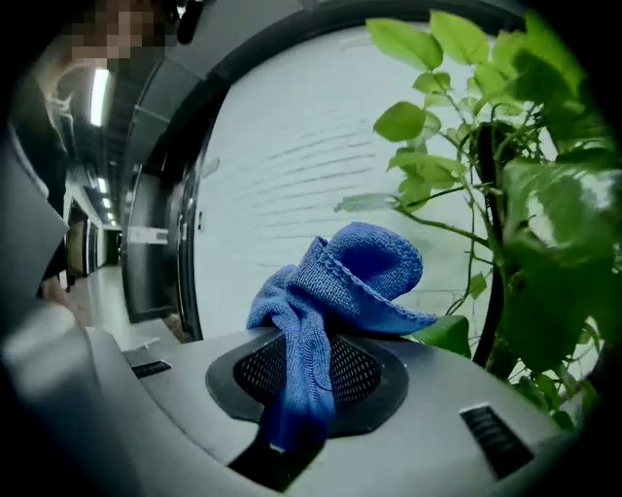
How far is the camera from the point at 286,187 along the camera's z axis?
2.298ft

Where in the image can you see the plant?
(545, 242)

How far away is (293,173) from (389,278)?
0.730m

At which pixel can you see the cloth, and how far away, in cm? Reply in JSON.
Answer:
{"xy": [362, 270], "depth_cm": 9.2}

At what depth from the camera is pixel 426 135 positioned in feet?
0.754

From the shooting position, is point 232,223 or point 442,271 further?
point 232,223

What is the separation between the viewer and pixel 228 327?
0.906 m

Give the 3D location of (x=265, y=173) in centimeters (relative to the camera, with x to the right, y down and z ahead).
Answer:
(-25.3, -42.9, 76.6)

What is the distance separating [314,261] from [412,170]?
388 millimetres

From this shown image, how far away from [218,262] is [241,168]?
2.197 ft

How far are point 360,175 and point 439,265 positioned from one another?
45.4 centimetres

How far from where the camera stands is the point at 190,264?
1.105 metres

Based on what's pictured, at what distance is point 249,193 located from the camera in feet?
2.682

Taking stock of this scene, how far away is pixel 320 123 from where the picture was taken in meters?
0.630

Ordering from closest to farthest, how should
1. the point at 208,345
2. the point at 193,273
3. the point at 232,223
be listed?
the point at 208,345 → the point at 232,223 → the point at 193,273

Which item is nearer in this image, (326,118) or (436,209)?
(436,209)

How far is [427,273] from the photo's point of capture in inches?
17.06

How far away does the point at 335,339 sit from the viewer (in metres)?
0.083

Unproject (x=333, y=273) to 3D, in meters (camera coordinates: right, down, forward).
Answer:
(0.013, 0.013, 0.079)
